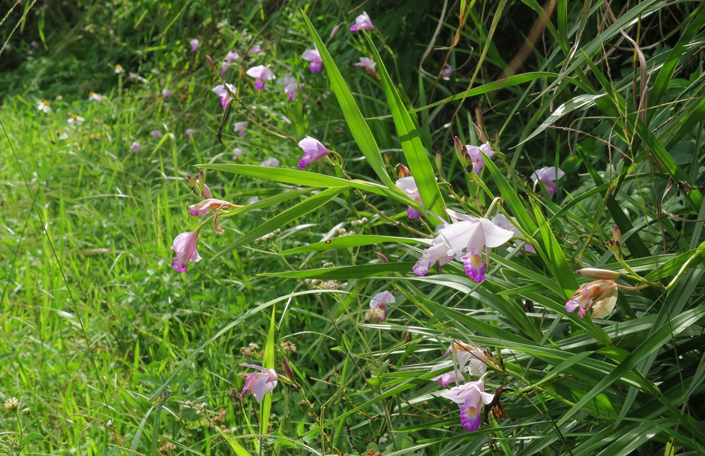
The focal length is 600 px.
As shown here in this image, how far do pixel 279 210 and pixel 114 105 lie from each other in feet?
8.30

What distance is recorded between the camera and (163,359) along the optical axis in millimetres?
1764

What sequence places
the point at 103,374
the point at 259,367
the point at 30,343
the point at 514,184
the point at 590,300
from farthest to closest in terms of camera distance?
the point at 30,343
the point at 103,374
the point at 514,184
the point at 259,367
the point at 590,300

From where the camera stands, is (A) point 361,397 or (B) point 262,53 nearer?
(A) point 361,397

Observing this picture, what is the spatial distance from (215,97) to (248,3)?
0.60 meters

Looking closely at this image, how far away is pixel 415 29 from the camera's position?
8.20 ft

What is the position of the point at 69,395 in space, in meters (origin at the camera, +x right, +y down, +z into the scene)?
(-0.76, 0.45, 1.62)

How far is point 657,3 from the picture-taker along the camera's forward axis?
1092mm

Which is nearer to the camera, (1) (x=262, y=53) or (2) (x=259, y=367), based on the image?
(2) (x=259, y=367)

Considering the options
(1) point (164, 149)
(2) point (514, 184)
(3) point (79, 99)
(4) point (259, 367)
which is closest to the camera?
(4) point (259, 367)

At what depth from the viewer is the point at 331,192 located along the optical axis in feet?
2.95

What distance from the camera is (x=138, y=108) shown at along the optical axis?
4.13 meters

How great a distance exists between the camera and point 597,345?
3.45 feet

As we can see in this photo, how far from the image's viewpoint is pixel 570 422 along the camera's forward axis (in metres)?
1.03

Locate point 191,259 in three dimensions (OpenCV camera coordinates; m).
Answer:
(-0.28, 0.05, 1.05)

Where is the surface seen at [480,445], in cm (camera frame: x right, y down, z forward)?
(22, 37, 102)

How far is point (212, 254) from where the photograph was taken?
2170mm

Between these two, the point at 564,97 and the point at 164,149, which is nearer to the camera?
the point at 564,97

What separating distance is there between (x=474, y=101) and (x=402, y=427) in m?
1.67

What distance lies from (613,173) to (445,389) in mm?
589

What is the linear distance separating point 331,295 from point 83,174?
2360 millimetres

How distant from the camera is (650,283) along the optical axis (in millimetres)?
793

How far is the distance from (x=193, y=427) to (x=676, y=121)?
1.24 metres
